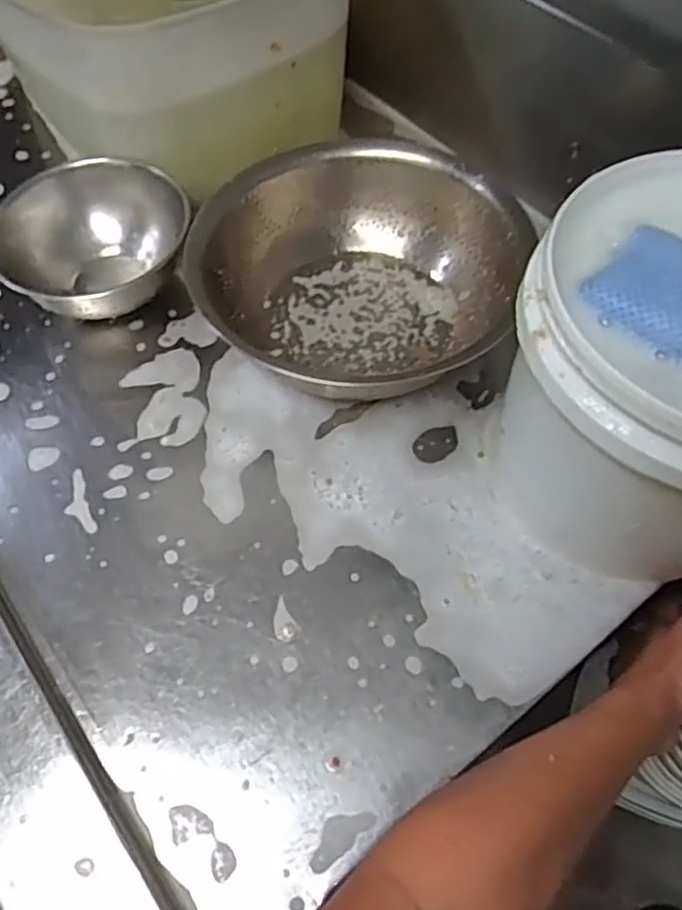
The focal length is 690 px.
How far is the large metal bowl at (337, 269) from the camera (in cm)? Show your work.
Opposite edges: (181, 261), (529, 261)
Real size ≈ 30.1 cm
Size in pixels = 529 - 181 = 348 px
Distance = focal length · real size / size in pixels = 690 · 30.1 / 348 = 59.7 cm
